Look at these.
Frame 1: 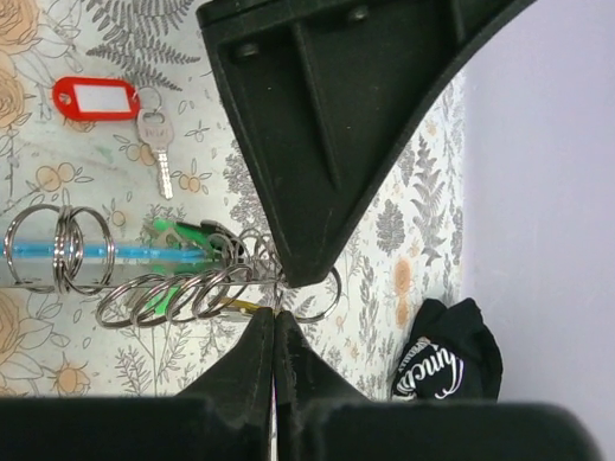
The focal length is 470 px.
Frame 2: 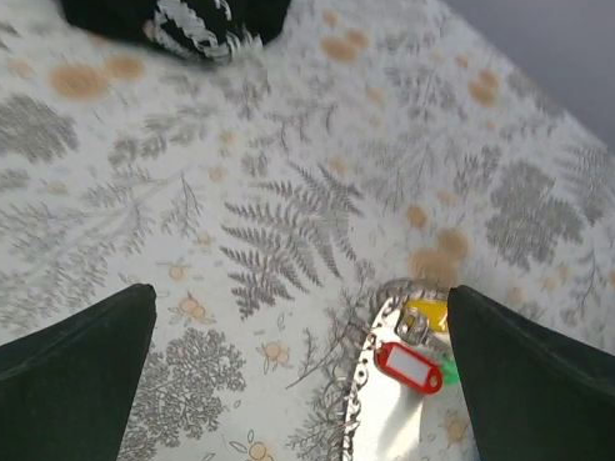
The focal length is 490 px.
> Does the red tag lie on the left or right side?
Right.
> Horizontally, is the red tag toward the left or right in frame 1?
Left.
